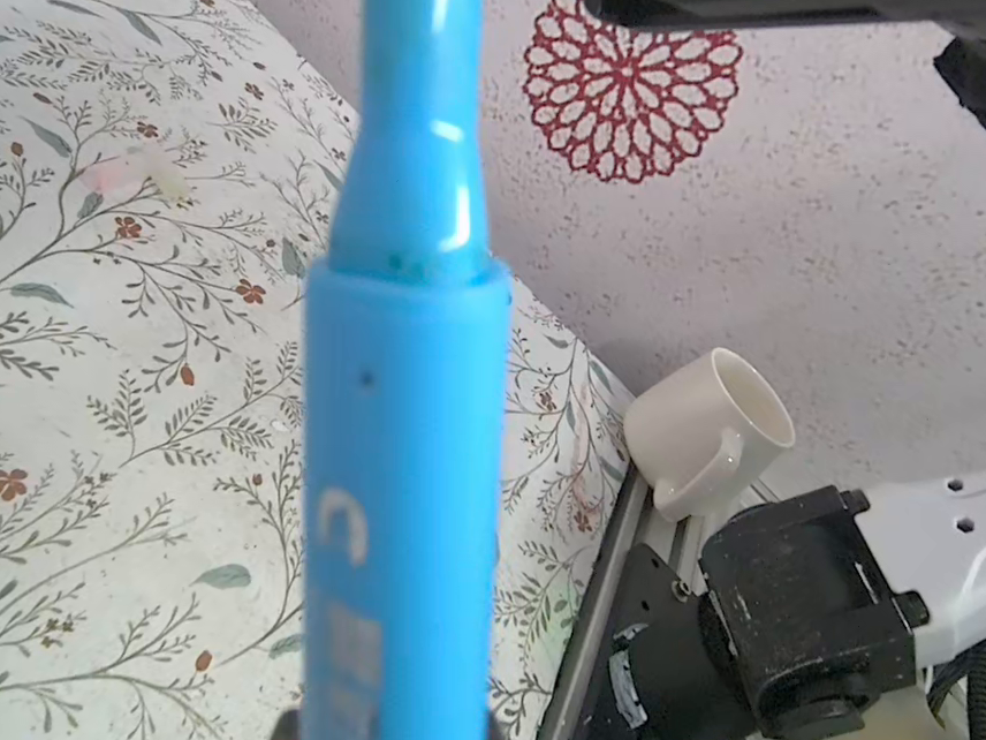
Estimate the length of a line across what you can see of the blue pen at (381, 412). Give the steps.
Real size ≈ 1.4 cm
Opposite edges: (305, 409), (503, 419)
Size in pixels = √((503 − 305)² + (419 − 409)²) = 198 px
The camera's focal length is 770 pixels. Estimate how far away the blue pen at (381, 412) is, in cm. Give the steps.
Depth = focal length × real size / size in pixels = 770 × 1.4 / 198 = 5.4 cm
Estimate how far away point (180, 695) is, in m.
0.29
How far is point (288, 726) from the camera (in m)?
0.09
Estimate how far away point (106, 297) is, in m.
0.39
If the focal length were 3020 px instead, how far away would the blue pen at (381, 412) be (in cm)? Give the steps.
Depth = focal length × real size / size in pixels = 3020 × 1.4 / 198 = 21.4 cm
